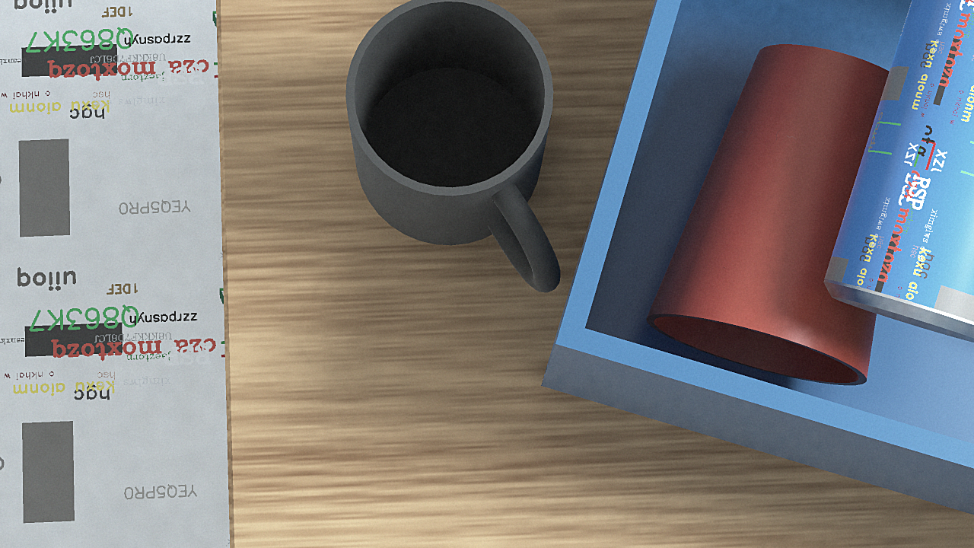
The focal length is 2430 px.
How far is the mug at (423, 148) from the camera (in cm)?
87.0
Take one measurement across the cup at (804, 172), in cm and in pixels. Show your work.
Actual span ≈ 13.0 cm
Opposite edges: (751, 367), (837, 52)
Apparent span = √((837 − 751)² + (367 − 52)²) = 327 px
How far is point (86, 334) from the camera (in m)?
1.672
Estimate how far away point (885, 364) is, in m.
0.941
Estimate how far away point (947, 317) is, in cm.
81.3
